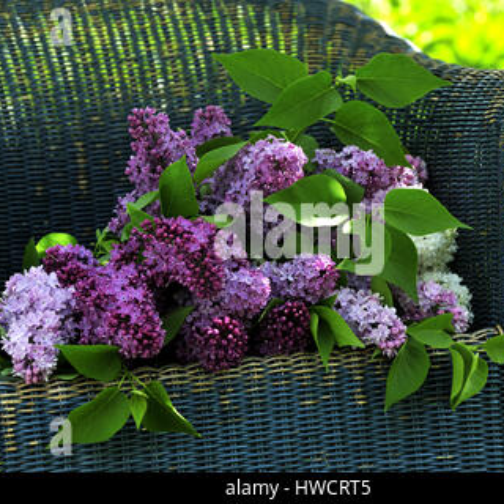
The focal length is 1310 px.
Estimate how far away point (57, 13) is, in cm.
161.8
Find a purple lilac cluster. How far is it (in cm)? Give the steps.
Location: (163, 151)
Edge pixels: (107, 227), (208, 106)
Apparent span = sqrt((208 - 107)^2 + (227 - 106)^2) = 158 px
True span: about 16.3 cm
Distance = focal length * true span / apparent span = 1310 * 16.3 / 158 = 135.1 cm
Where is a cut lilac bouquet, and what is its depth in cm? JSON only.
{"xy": [249, 252], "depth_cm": 128.9}
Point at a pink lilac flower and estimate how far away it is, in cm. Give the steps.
Location: (174, 255)
Edge pixels: (115, 246), (222, 268)
Apparent span = sqrt((222 - 115)^2 + (268 - 246)^2) = 109 px
True span: about 10.0 cm
Distance = focal length * true span / apparent span = 1310 * 10.0 / 109 = 120.2 cm
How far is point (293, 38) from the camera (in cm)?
166.0
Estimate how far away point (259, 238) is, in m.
1.29
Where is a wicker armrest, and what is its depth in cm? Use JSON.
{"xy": [496, 150], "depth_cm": 138.7}
